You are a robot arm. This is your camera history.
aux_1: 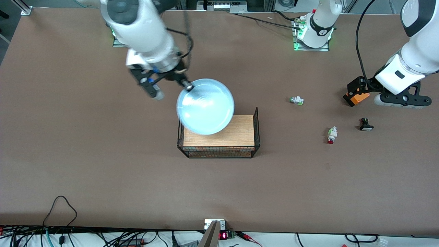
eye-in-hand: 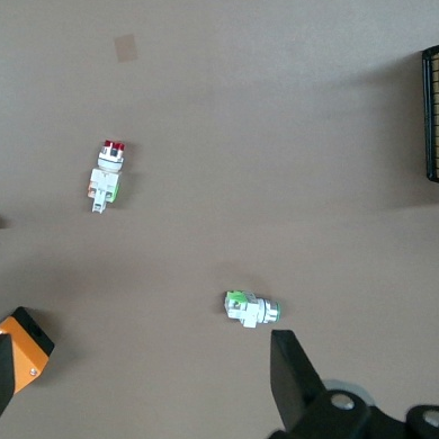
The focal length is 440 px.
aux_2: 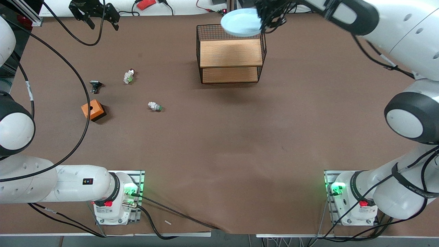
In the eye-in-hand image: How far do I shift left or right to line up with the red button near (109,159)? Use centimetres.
About 6.1 cm to the left.

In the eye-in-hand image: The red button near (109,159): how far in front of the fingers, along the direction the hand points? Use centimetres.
33.6 cm forward.

